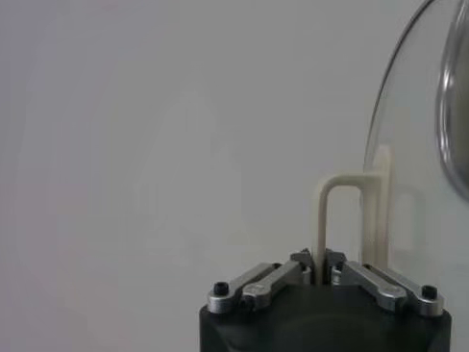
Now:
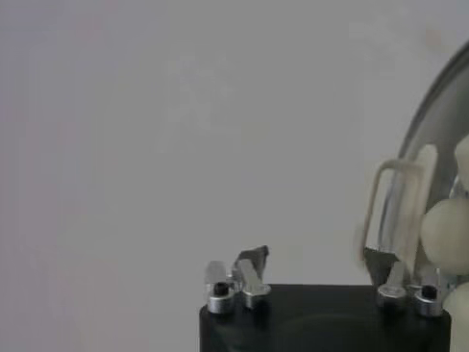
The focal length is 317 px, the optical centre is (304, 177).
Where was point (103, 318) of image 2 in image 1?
[157, 233]
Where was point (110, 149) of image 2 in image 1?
[146, 68]
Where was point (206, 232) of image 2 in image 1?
[249, 141]
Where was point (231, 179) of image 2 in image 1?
[269, 86]
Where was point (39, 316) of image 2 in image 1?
[97, 235]
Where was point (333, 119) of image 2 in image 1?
[368, 18]
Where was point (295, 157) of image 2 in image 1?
[332, 59]
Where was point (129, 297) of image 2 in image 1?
[179, 211]
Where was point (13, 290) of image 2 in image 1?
[71, 212]
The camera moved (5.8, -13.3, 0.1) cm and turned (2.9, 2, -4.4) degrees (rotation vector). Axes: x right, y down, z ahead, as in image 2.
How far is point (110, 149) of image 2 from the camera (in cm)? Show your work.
In image 1: (146, 68)
Lens distortion: small
Corrected for the turn = (146, 68) rotated by (-2.9, -2, 4.4) degrees = (143, 72)
Disparity in y = 72 - 149 = -77 px
Pixels from centre = 72 - 177 = -105 px
Depth = (focal length · move down - pixels from centre · move ahead) / disparity = (317 · (-13.3) - (-105) · 0.1) / (-77) = (-4216.1 - (-10.5)) / (-77) = -4205.6 / (-77) = 54.6 cm
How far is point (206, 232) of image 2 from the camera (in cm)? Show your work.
In image 1: (249, 141)
Lens distortion: small
Corrected for the turn = (249, 141) rotated by (-2.9, -2, 4.4) degrees = (240, 152)
Disparity in y = 152 - 232 = -80 px
Pixels from centre = 152 - 177 = -25 px
Depth = (focal length · move down - pixels from centre · move ahead) / disparity = (317 · (-13.3) - (-25) · 0.1) / (-80) = (-4216.1 - (-2.5)) / (-80) = -4213.6 / (-80) = 52.7 cm
